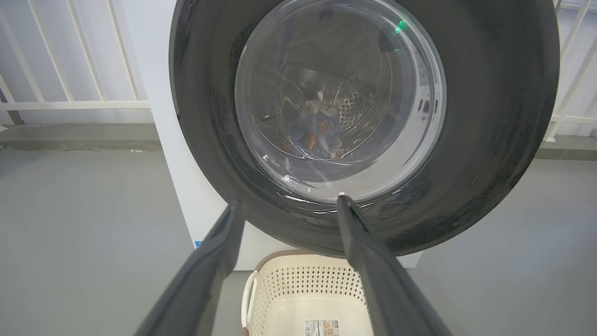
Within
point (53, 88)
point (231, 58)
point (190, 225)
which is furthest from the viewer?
point (53, 88)

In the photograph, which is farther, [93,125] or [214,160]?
[93,125]

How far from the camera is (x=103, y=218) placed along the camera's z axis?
0.718 m

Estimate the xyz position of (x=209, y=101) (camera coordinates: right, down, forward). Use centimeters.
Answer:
(-12.9, -9.0, 33.1)

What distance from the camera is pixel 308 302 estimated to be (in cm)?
51.9

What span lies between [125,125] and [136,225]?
63.4 centimetres

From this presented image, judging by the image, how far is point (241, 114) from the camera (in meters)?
0.367

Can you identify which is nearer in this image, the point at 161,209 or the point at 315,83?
the point at 315,83

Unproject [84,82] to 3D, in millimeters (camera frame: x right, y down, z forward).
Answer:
(-936, -351, 948)

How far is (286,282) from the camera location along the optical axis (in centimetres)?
51.4

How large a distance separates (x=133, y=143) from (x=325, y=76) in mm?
1020

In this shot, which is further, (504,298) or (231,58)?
(504,298)

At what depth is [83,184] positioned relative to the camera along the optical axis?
857 millimetres

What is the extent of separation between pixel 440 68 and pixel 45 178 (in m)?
1.398

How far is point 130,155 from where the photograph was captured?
1047mm

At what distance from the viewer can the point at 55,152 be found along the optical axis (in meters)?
1.056

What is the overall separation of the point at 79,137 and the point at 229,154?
1097mm

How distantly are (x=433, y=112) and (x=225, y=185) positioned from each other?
379 mm

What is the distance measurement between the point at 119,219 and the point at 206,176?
56.1 cm

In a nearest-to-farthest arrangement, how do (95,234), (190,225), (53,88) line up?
(190,225)
(95,234)
(53,88)

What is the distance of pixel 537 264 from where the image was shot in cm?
60.5

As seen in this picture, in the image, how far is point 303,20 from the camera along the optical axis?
31.8 cm

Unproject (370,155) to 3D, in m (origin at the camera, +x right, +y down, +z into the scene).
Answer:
(0.141, -0.014, 0.436)
